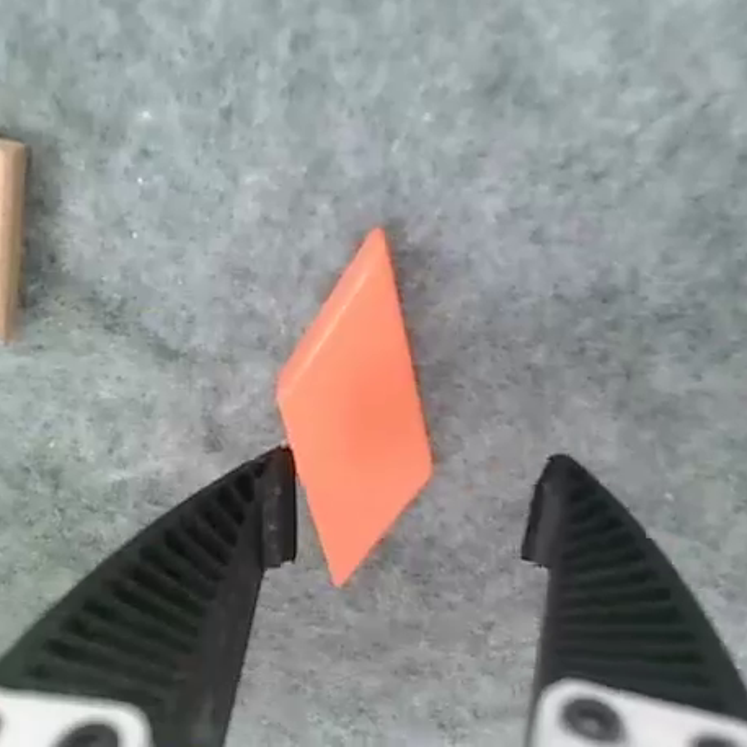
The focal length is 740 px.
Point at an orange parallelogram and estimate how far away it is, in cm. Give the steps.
Position in the image: (354, 405)
Edges: (283, 422), (418, 394)
Apparent size = √((418 - 283)² + (422 - 394)²) = 138 px
Actual size ≈ 2.6 cm
Depth = focal length × actual size / apparent size = 740 × 2.6 / 138 = 13.9 cm
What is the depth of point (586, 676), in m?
0.081
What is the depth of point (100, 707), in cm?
7.3
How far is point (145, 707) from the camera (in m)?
0.077
